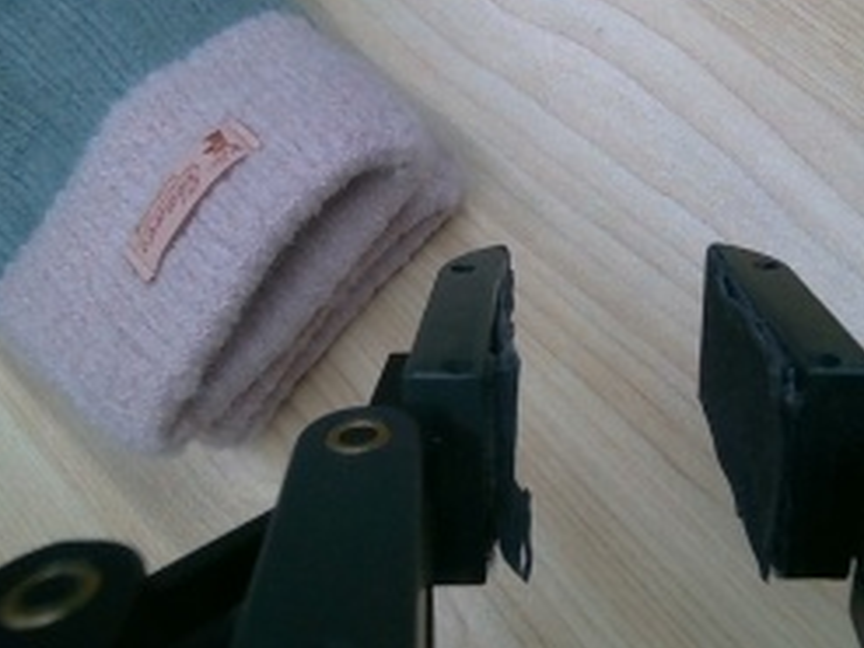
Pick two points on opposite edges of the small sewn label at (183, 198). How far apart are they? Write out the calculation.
True size ≈ 3.0 cm
Edge pixels: (132, 262), (240, 128)
Size in the image = √((240 − 132)² + (262 − 128)²) = 172 px
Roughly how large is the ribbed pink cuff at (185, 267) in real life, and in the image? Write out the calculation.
True size ≈ 8.1 cm
Edge pixels: (71, 396), (365, 67)
Size in the image = √((365 − 71)² + (396 − 67)²) = 441 px
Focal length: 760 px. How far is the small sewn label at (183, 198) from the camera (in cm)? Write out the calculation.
Depth = focal length × true size / size in the image = 760 × 3.0 / 172 = 13.3 cm
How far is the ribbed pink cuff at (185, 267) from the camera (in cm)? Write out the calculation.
Depth = focal length × true size / size in the image = 760 × 8.1 / 441 = 14.0 cm
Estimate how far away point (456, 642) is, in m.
0.15
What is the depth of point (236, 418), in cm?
15.2
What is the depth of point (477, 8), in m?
0.19
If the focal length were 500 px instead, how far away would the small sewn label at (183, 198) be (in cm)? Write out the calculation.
Depth = focal length × true size / size in the image = 500 × 3.0 / 172 = 8.7 cm
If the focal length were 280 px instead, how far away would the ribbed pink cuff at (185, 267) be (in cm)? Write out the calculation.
Depth = focal length × true size / size in the image = 280 × 8.1 / 441 = 5.1 cm
